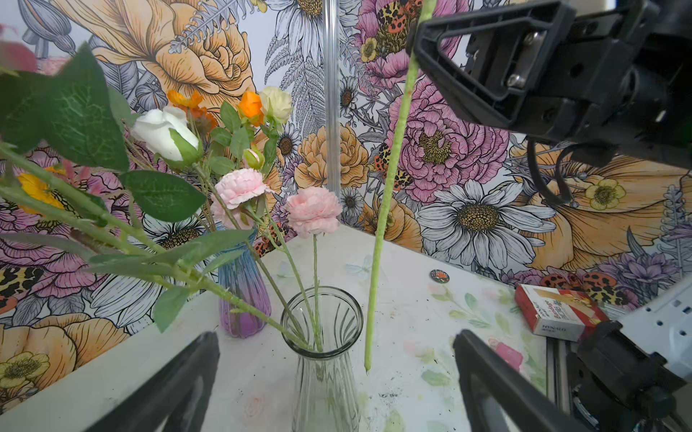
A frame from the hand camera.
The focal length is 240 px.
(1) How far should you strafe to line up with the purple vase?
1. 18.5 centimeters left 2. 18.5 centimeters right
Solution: 1.
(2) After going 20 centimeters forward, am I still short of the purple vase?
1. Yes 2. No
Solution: 1.
